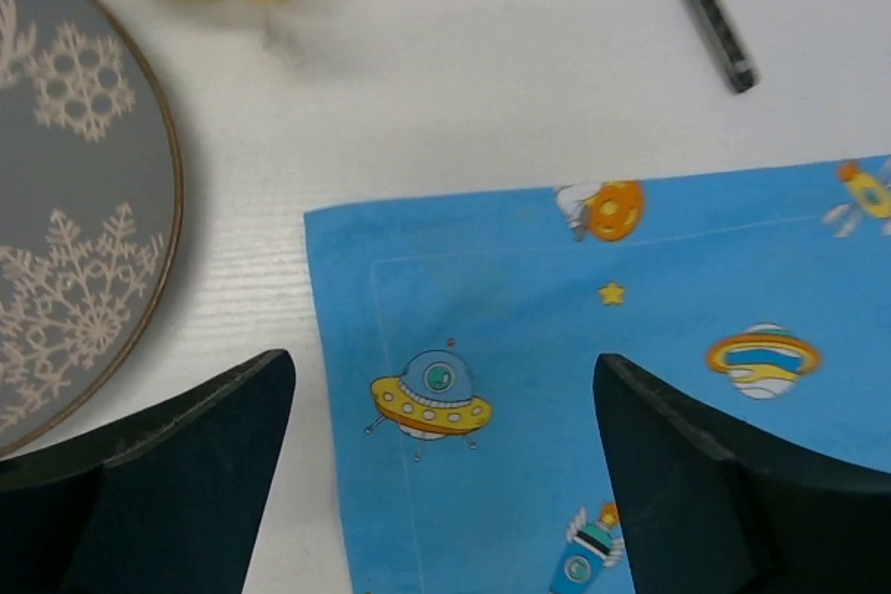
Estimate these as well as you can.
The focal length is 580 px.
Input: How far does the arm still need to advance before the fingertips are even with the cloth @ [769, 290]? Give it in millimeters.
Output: 109 millimeters
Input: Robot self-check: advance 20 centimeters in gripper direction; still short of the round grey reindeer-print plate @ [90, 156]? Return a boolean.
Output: false
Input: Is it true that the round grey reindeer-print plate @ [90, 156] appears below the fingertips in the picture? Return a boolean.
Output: false
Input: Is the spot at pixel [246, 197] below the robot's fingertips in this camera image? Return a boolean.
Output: false
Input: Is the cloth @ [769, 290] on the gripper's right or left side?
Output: right
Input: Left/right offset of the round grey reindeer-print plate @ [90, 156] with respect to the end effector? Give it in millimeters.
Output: left 143 millimeters
